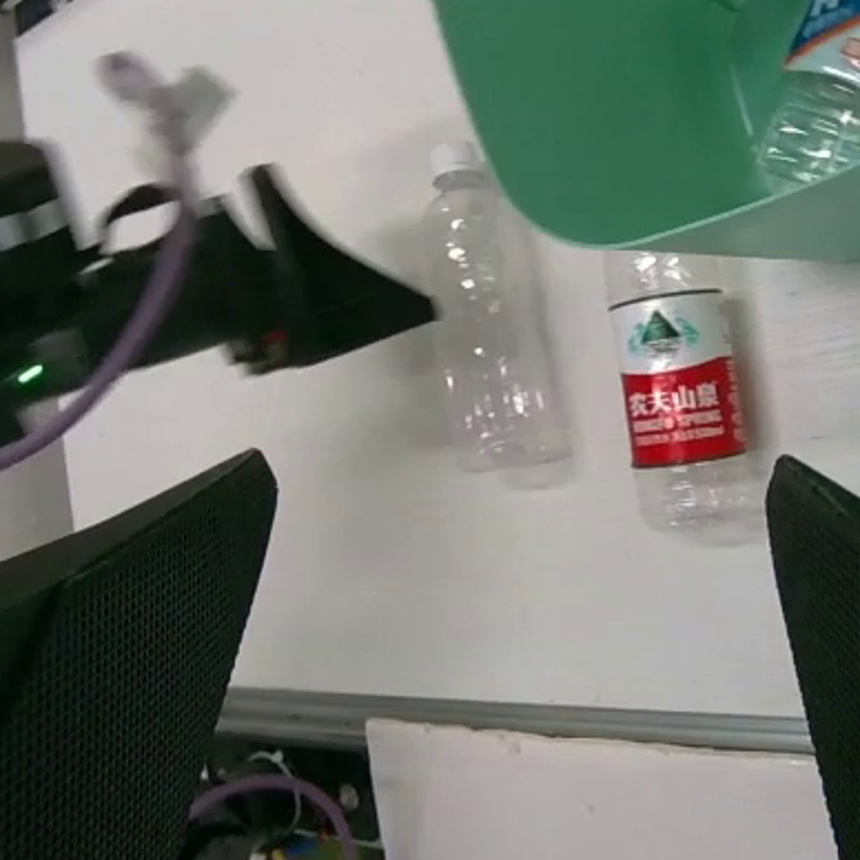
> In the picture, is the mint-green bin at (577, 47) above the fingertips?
yes
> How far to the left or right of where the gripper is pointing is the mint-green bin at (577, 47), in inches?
0.5 to the right
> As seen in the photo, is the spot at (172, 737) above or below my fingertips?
below
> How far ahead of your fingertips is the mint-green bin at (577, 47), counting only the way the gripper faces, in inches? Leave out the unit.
8.7
